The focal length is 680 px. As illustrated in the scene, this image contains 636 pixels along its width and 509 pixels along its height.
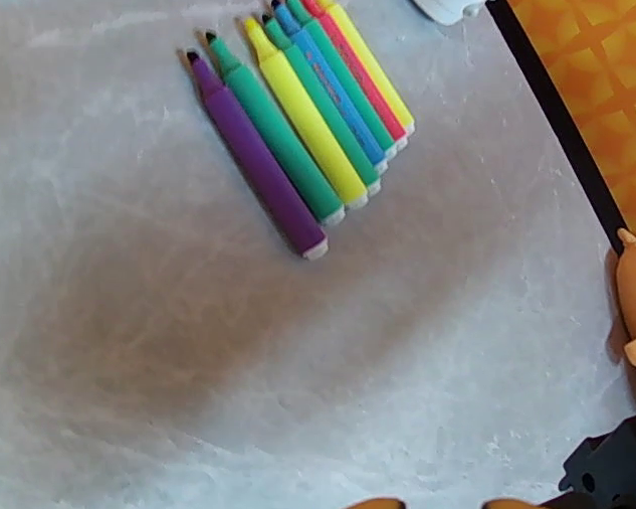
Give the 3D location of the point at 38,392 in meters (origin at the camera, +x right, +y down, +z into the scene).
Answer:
(-0.108, 0.054, 0.236)

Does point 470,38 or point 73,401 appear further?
point 470,38

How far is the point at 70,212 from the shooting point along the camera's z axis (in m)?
0.269

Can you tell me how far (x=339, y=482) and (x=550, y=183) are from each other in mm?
365

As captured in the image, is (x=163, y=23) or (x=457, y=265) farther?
(x=457, y=265)

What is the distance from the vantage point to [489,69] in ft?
1.840

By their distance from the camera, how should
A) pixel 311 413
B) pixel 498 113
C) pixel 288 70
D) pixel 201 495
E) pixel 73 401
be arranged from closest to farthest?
pixel 73 401 → pixel 201 495 → pixel 311 413 → pixel 288 70 → pixel 498 113

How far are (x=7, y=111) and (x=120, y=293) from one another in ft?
0.297

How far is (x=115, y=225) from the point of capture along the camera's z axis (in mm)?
282

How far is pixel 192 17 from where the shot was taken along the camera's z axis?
1.128 ft

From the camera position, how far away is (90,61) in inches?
11.55

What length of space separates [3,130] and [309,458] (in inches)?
7.93

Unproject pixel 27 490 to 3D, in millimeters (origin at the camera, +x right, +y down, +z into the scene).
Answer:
(-110, 89, 220)

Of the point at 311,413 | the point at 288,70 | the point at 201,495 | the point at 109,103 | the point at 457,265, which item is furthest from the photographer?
the point at 457,265

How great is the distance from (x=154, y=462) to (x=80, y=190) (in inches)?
4.54

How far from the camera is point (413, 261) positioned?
1.349 ft

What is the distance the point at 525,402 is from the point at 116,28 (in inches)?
13.76

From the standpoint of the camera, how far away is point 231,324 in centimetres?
30.9

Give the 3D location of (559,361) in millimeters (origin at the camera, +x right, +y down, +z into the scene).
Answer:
(182, 85, 492)

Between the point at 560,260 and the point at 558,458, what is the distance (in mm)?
173

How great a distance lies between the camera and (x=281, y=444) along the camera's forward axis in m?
0.305

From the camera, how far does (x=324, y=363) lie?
0.338 m

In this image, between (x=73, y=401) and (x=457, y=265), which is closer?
(x=73, y=401)
